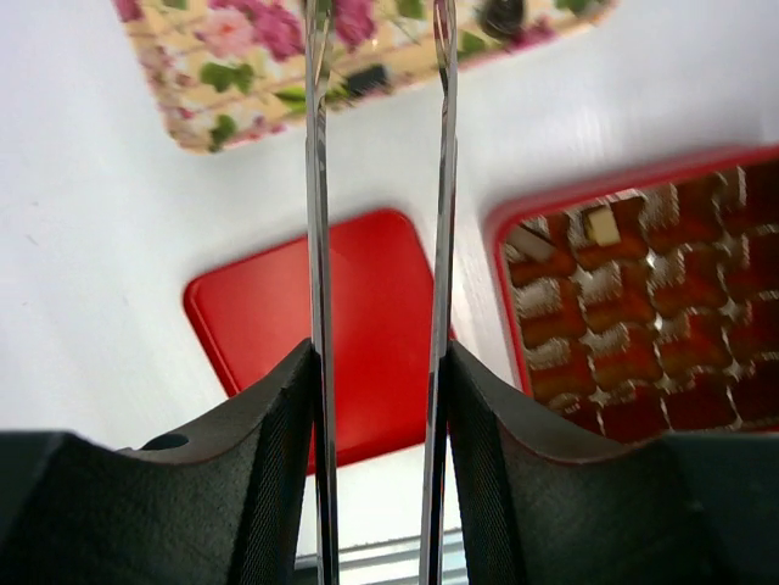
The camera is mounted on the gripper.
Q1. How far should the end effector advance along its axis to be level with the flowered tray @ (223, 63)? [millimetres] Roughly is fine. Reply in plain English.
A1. 234 millimetres forward.

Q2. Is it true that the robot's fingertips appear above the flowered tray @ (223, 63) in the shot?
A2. No.

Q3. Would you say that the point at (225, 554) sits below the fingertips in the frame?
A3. Yes.

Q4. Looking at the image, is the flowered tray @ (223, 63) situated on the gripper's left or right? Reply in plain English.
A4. Left, judging by the image.

